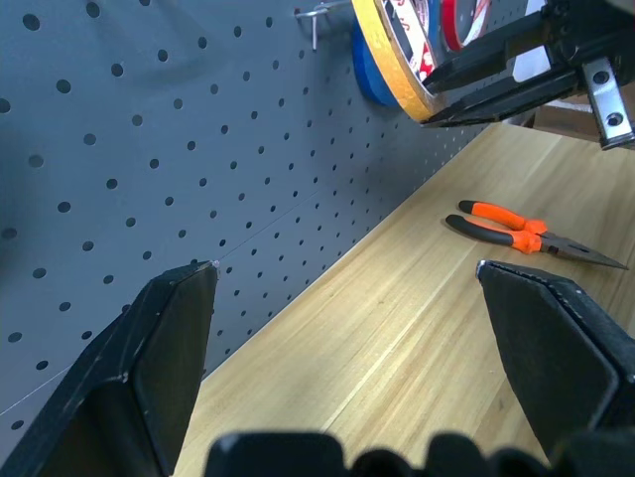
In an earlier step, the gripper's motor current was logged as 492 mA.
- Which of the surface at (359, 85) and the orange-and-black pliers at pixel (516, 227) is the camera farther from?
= orange-and-black pliers at pixel (516, 227)
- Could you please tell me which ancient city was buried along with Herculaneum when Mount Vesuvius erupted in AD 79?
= Pompeii was buried along with Herculaneum in that eruption.
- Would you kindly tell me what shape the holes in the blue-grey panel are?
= The holes in the panel are round.
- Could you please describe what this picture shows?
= A gripper's dark fingers frame a wooden work surface with orange-and-black pliers on it, beside a blue-grey pegboard with rolls of tape near the top and another black mechanical part at the upper right.
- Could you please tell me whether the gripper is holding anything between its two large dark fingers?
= No, there is nothing held between the two large dark fingers.
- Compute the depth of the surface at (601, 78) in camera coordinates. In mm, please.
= 181
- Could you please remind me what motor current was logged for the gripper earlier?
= The gripper's motor current was logged as 492 mA.
